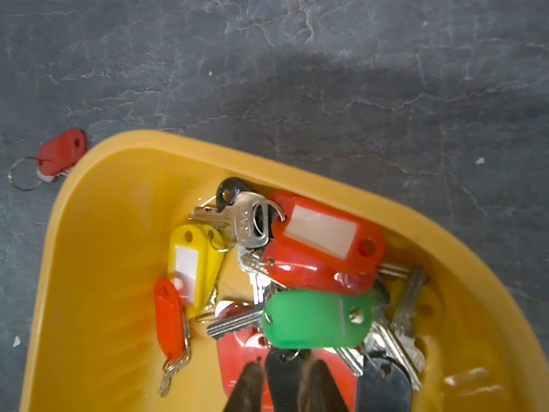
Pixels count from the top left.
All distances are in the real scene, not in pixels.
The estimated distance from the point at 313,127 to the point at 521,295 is 10.7 cm.
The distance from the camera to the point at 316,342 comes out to 12.2 cm.
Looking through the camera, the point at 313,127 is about 14.1 cm away.
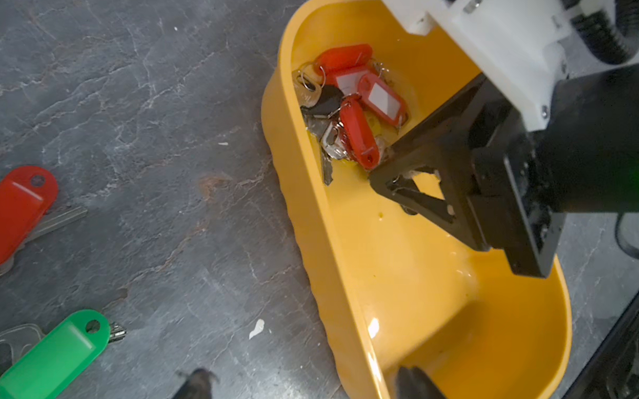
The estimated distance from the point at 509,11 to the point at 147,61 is 18.6 cm.
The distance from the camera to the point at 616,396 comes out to 35.6 cm.
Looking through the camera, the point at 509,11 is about 14.4 cm away.
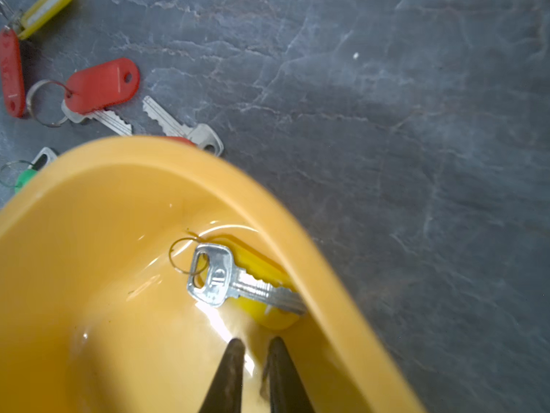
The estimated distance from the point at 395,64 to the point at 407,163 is 3.6 cm.
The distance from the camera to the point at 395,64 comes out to 9.9 cm.
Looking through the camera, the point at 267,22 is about 11.0 cm away.
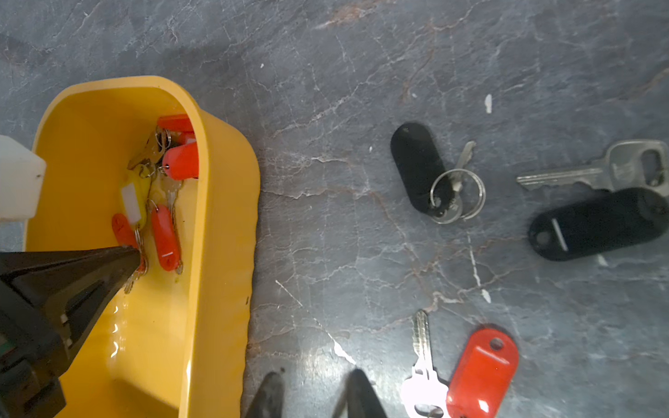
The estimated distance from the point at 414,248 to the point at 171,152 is 17.5 cm.
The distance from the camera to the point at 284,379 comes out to 20.1 cm.
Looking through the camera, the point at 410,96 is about 17.4 cm away.
